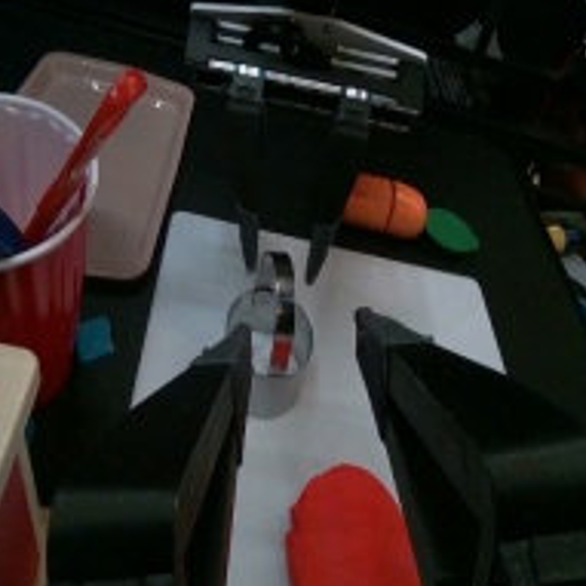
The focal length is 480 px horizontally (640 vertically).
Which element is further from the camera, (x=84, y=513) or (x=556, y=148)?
(x=556, y=148)

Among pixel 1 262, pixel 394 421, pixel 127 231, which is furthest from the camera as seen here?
pixel 127 231

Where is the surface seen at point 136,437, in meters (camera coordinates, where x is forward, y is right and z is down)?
(0.085, -0.028, 0.019)

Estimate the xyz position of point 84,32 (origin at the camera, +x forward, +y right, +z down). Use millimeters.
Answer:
(492, -220, -206)

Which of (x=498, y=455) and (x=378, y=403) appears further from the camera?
(x=378, y=403)

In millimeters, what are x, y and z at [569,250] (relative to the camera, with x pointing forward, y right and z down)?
(763, 445, -52)

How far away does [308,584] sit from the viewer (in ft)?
0.800

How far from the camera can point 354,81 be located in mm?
265

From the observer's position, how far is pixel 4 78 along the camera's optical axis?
16.70 inches

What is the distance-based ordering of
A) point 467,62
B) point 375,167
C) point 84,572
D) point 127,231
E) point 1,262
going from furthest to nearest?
point 467,62
point 375,167
point 127,231
point 1,262
point 84,572

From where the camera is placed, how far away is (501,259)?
445 millimetres

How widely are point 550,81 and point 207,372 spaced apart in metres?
0.771

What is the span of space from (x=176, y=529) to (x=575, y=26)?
0.857m

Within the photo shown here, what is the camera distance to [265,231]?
39.0 cm

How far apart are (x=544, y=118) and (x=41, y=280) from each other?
75.1 cm

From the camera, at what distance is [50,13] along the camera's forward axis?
0.497 metres

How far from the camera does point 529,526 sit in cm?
7.2

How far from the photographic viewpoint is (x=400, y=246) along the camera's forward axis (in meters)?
0.418

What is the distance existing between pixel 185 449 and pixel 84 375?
232 millimetres

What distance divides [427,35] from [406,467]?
0.662 metres

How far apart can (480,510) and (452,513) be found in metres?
0.034

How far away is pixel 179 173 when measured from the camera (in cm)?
40.6
